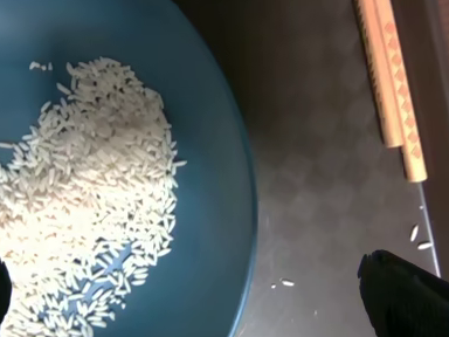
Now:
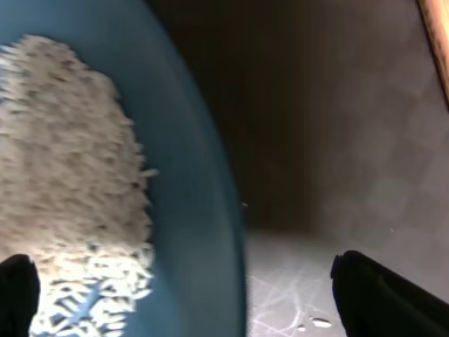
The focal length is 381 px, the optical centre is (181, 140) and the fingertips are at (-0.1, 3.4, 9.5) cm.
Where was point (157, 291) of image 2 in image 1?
[174, 251]
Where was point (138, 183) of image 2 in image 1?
[170, 170]
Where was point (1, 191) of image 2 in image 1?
[68, 168]
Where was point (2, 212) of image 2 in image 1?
[69, 183]
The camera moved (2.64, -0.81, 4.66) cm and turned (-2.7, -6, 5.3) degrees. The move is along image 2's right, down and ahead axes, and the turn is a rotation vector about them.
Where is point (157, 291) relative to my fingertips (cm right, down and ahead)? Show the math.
Same point in image 1: (174, 251)
Lens distortion: small
With the camera's turn undone = (174, 251) rotated by (2.7, 6, -5.3) degrees = (223, 231)
Parallax in x = 223 - 157 = 66 px
Pixels from centre = 223 - 181 = 42 px
Depth = (focal length * move right - pixels from centre * move ahead) / parallax = (381 * 2.64 - 42 * 4.66) / 66 = (1005.84 - 195.72) / 66 = 810.12 / 66 = 12.3 cm
Right of the camera = (x - centre x) * depth / focal length = (157 - 181) * 12.3 / 381 = -0.8 cm
Down from the camera = (y - centre y) * depth / focal length = (291 - 140) * 12.3 / 381 = 4.9 cm
From the fingertips = (right, down, depth) - fingertips = (-0.8, 4.9, 12.3) - (-0.1, 3.4, 9.5) = (-0.7, 1.5, 2.8) cm
Is that point where the fingertips would close? no
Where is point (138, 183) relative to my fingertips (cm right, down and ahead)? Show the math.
Same point in image 1: (170, 170)
Lens distortion: small
With the camera's turn undone = (170, 170) rotated by (2.7, 6, -5.3) degrees = (212, 151)
Parallax in x = 212 - 138 = 74 px
Pixels from centre = 212 - 181 = 31 px
Depth = (focal length * move right - pixels from centre * move ahead) / parallax = (381 * 2.64 - 31 * 4.66) / 74 = (1005.84 - 144.46) / 74 = 861.38 / 74 = 11.6 cm
Right of the camera = (x - centre x) * depth / focal length = (138 - 181) * 11.6 / 381 = -1.3 cm
Down from the camera = (y - centre y) * depth / focal length = (183 - 140) * 11.6 / 381 = 1.3 cm
From the fingertips = (right, down, depth) - fingertips = (-1.3, 1.3, 11.6) - (-0.1, 3.4, 9.5) = (-1.2, -2.1, 2.1) cm
Is that point where the fingertips would close? no
